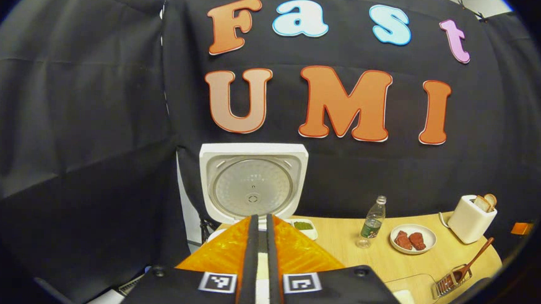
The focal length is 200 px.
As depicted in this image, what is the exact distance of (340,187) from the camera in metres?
0.786

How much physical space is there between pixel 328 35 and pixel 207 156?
2.244 feet

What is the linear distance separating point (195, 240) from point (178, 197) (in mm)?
435

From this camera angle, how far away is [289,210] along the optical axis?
18.94 inches

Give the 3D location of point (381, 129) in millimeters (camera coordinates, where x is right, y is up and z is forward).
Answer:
(434, 91, 679)

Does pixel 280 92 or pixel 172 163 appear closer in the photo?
pixel 280 92

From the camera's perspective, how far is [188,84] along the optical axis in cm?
85.6

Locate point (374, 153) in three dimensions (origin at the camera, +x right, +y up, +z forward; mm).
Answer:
(416, -14, 713)

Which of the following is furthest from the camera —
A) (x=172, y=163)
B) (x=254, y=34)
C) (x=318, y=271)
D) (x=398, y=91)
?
(x=172, y=163)

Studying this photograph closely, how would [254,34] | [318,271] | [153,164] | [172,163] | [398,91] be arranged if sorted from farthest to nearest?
[172,163]
[153,164]
[254,34]
[398,91]
[318,271]

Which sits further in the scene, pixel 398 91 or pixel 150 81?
pixel 150 81

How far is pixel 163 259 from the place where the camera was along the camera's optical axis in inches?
33.46

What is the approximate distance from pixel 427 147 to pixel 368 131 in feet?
0.992

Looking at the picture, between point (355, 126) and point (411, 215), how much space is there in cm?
57.7

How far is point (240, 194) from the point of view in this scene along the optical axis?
44.7 cm

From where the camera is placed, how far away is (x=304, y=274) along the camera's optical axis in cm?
7.1

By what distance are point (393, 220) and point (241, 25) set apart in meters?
1.181

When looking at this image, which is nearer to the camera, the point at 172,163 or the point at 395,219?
the point at 395,219

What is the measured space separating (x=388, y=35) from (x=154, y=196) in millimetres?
1315

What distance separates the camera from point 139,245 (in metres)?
0.675

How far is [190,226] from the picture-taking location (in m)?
1.123

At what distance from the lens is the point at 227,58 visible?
753 mm

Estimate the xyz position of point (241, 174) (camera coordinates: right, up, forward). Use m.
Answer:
(-0.063, -0.056, 0.424)
